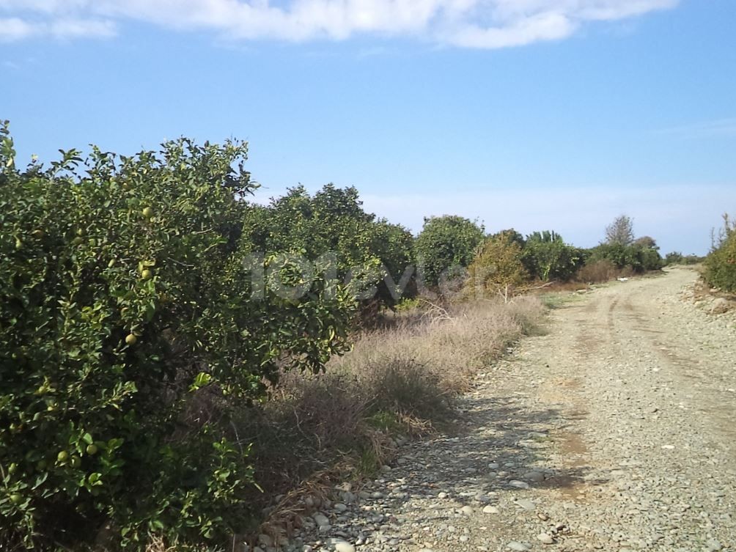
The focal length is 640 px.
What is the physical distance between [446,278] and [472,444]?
1542 centimetres

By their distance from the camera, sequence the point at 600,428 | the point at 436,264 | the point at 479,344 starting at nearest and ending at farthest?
the point at 600,428 < the point at 479,344 < the point at 436,264

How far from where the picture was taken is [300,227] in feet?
41.7

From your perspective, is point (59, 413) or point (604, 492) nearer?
point (59, 413)

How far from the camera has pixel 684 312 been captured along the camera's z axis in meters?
19.8

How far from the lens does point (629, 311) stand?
21.2 meters

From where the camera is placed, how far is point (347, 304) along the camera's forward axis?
4.45 metres

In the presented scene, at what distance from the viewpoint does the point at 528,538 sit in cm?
412

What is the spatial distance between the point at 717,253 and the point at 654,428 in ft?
56.4

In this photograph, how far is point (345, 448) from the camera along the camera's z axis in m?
5.45

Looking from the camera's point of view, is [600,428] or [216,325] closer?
[216,325]

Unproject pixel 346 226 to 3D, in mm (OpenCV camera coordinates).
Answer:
(-463, -1065, 13695)

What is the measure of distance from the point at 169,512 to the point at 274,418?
1.86 metres

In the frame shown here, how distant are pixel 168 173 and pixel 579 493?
3.82 metres

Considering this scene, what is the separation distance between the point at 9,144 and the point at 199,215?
1159 millimetres

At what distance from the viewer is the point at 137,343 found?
374 cm

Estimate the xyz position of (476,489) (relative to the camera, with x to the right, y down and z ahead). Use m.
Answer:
(0.85, 1.67, 5.03)

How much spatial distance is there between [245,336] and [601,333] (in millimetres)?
12989

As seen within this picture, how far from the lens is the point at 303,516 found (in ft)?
14.4

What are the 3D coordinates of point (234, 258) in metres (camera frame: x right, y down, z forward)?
(-0.94, -0.12, 4.48)

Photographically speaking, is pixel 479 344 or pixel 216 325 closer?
pixel 216 325

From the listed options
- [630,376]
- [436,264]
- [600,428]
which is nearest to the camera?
[600,428]

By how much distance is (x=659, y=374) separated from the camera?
9.77 metres
